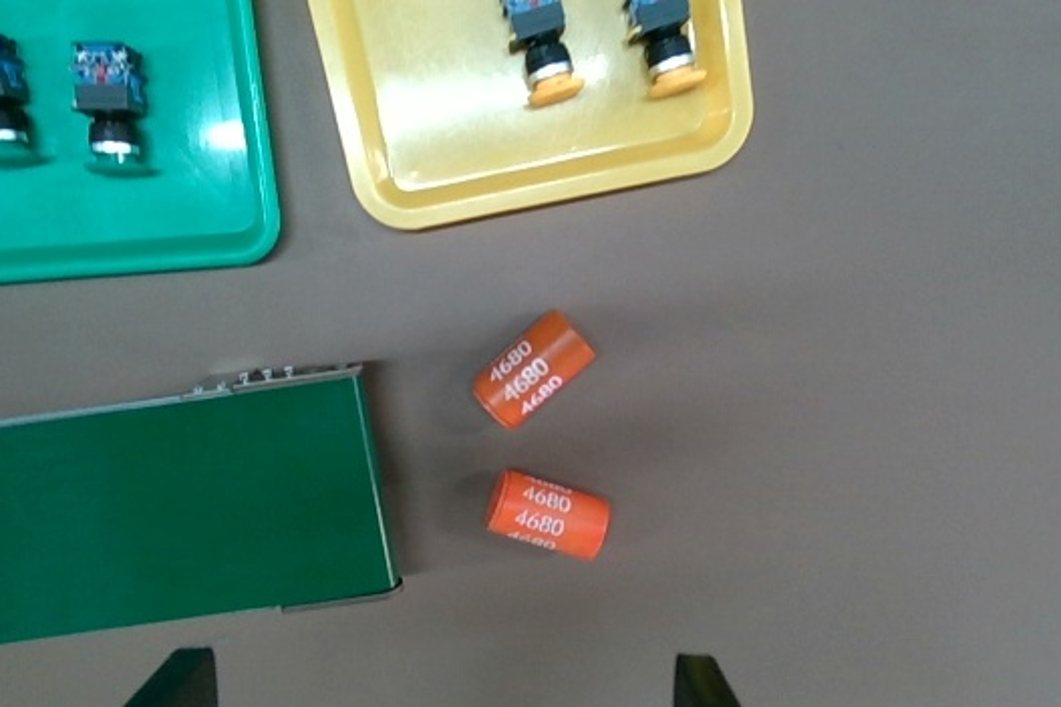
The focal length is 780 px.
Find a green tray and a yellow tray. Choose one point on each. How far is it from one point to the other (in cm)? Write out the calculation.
Green tray: pixel (77, 226), depth ≈ 53.2 cm
Yellow tray: pixel (462, 146), depth ≈ 52.8 cm
Offset in the image plane ≈ 27.0 cm
Depth offset = 53.2 − 52.8 = 0.4 cm
Distance = √(offset in the image plane² + depth offset²) = √(27.0² + 0.4²) = 27.0 cm
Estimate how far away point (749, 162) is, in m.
0.539
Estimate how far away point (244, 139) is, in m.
0.522
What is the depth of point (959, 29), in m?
0.522
